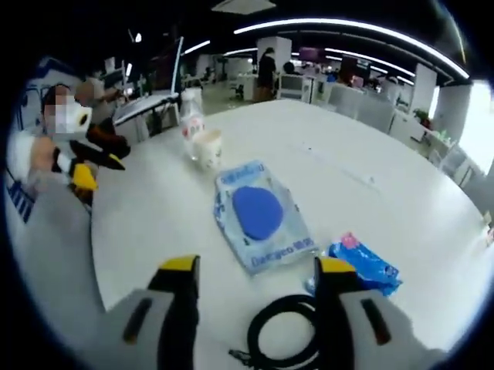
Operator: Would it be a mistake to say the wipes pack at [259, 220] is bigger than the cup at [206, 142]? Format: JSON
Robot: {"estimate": "no"}
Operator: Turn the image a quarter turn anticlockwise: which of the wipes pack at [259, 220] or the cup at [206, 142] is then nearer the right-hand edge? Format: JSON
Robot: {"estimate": "the wipes pack"}
